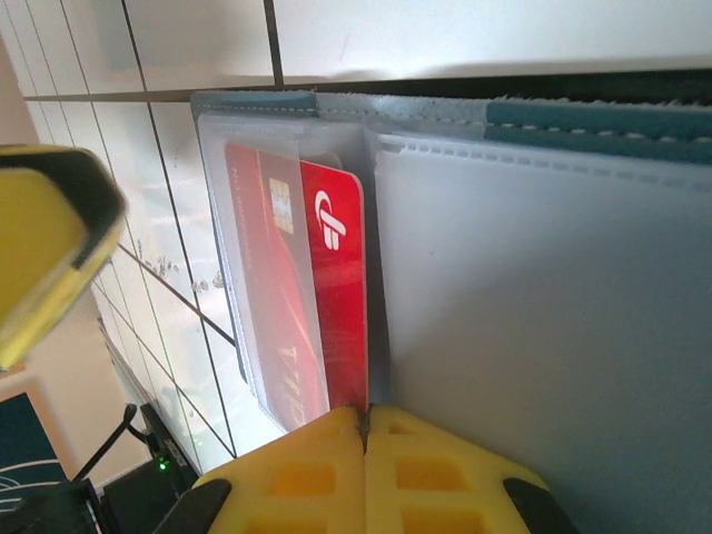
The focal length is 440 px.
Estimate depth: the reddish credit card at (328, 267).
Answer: roughly 8.1 centimeters
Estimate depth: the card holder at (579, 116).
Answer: roughly 5.2 centimeters
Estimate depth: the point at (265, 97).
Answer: roughly 10.6 centimeters
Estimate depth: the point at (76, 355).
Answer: roughly 62.1 centimeters
